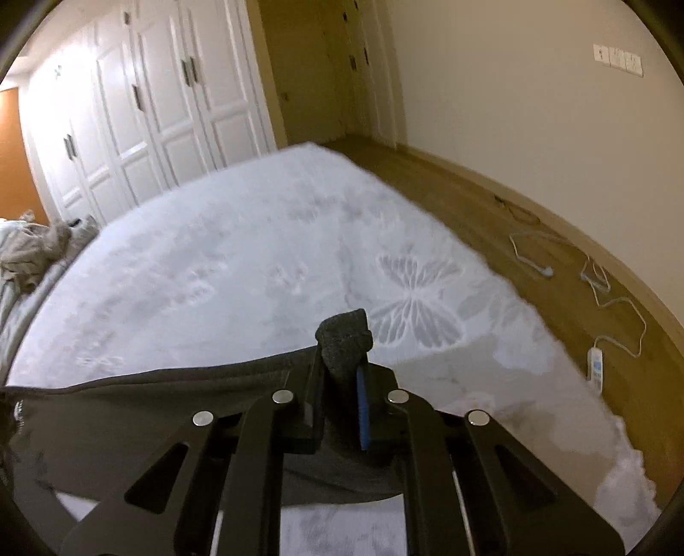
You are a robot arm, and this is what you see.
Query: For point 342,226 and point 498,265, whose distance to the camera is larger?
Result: Point 498,265 is farther.
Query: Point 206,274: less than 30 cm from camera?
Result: No
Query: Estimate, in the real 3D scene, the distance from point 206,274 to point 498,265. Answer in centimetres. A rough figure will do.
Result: It comes to 106 cm.
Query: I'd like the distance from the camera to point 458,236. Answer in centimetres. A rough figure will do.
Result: It's 118 cm away.
